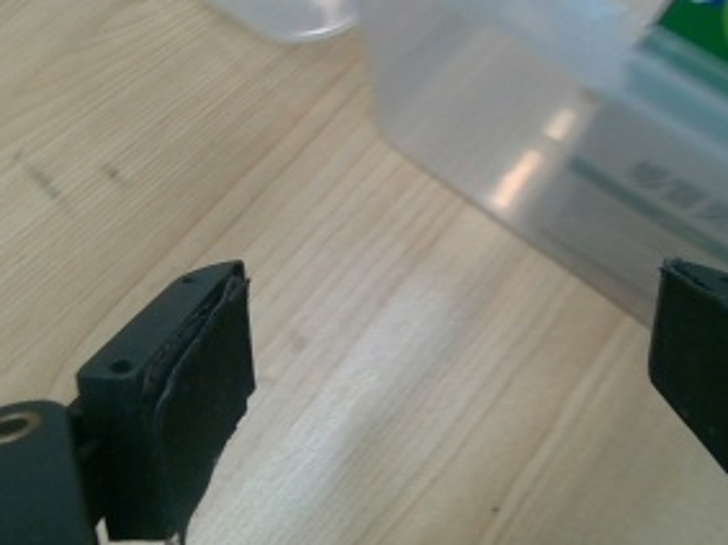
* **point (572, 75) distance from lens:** 4.6 in
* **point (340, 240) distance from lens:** 8.0 in
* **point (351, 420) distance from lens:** 7.1 in
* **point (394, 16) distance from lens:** 5.9 in
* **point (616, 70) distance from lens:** 4.5 in
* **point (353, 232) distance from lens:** 8.0 in
